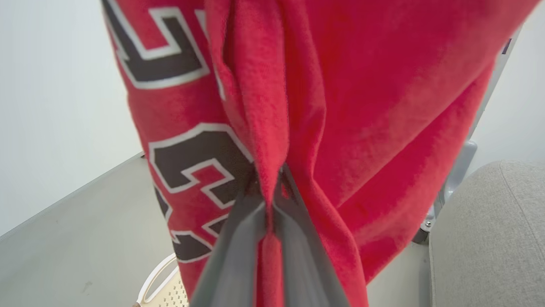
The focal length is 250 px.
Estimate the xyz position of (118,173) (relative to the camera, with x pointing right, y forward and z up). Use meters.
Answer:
(-0.593, 0.910, -0.076)

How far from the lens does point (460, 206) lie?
1.472ft

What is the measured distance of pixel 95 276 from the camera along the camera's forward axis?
57.4 centimetres

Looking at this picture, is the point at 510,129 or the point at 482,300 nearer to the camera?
the point at 482,300

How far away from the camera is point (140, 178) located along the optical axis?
34.94 inches

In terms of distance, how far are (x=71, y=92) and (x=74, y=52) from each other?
10.7 centimetres

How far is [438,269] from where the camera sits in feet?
1.467

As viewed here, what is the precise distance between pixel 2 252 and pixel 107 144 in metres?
0.399

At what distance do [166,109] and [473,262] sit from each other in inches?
17.49

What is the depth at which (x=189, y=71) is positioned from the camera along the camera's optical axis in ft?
0.266

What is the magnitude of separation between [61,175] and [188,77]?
2.695 ft

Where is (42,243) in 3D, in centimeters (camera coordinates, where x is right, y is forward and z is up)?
(-64.7, 64.1, -25.5)

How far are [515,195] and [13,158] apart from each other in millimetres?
1012

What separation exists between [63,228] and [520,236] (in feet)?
3.336

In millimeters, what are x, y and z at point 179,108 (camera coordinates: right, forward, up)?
(-33, 85, 16)

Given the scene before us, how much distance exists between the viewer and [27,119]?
0.555 metres

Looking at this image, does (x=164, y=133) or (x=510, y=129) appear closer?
(x=164, y=133)

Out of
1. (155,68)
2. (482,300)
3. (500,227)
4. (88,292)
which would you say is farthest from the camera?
(88,292)

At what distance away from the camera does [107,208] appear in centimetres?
76.2

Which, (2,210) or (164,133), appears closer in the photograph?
(164,133)

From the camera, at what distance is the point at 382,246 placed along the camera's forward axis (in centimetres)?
14.8

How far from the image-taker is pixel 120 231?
2.253 ft

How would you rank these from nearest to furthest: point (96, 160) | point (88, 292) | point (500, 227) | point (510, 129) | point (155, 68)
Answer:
point (155, 68) < point (500, 227) < point (88, 292) < point (510, 129) < point (96, 160)
